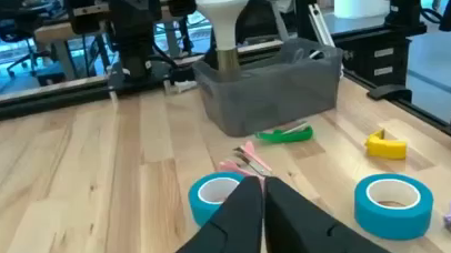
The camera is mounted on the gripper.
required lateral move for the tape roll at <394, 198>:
Right.
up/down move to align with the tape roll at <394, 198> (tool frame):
11cm down.
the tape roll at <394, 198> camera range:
31cm.
